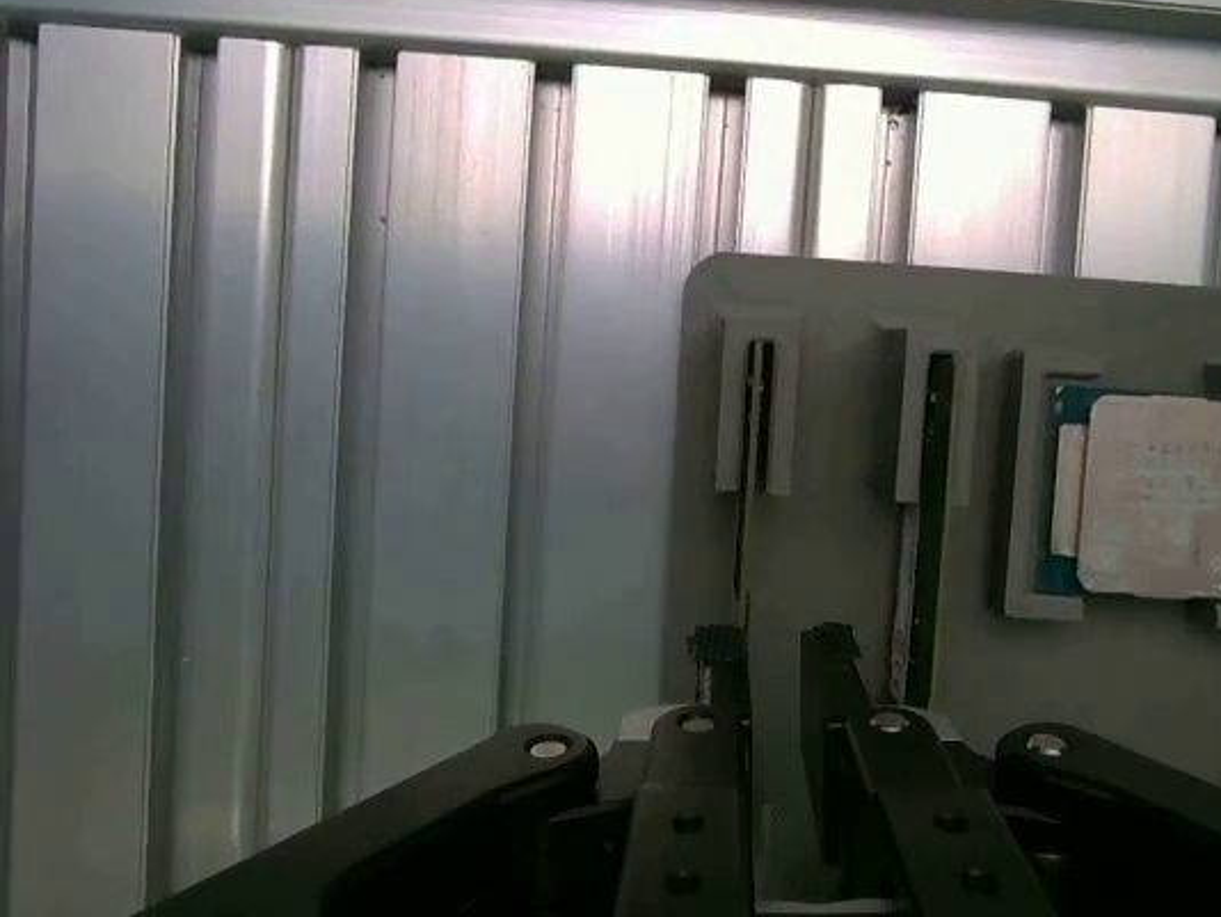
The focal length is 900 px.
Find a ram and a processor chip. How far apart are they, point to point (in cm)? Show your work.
Ram: at (744, 508), depth ≈ 18.6 cm
Processor chip: at (1164, 495), depth ≈ 19.1 cm
Difference across the image ≈ 9.0 cm
Depth difference = 19.1 − 18.6 = 0.5 cm
Total distance = √(difference across the image² + depth difference²) = √(9.0² + 0.5²) = 9.0 cm
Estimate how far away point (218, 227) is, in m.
0.205
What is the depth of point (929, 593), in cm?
18.2
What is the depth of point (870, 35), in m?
0.208
